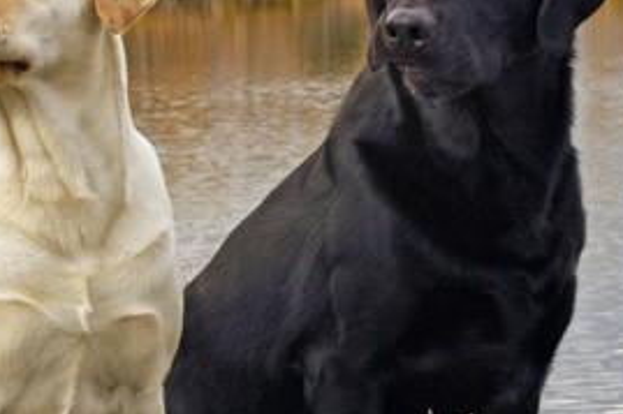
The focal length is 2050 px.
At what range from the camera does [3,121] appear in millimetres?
3820

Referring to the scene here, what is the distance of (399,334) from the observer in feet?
13.4

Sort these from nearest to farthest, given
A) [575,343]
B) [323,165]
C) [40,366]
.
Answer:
[40,366] → [323,165] → [575,343]

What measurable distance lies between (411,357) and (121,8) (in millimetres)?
940

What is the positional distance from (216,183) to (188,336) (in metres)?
12.1

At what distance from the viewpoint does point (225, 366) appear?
4.44 meters

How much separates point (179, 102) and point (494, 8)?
66.3 ft

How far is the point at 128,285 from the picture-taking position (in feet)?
12.3

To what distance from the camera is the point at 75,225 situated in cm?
378

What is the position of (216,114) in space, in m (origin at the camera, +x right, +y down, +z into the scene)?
(-1.06, -1.03, 22.72)

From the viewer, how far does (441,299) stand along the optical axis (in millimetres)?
4056

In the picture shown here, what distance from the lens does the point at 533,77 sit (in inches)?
167

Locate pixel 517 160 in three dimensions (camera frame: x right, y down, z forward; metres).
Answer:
(0.42, -0.09, 4.16)

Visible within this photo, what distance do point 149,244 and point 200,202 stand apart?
11818mm

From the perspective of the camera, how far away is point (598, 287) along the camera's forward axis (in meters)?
13.0

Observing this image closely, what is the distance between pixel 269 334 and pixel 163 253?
562 millimetres

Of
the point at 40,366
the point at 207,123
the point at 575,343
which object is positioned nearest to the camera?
the point at 40,366

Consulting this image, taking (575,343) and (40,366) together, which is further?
(575,343)

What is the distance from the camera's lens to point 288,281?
4.32 m

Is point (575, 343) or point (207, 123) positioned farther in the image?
point (207, 123)

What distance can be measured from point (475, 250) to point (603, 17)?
3603 centimetres

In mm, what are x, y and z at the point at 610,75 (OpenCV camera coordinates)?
(3923, -1734, 26943)

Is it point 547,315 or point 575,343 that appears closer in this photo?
point 547,315
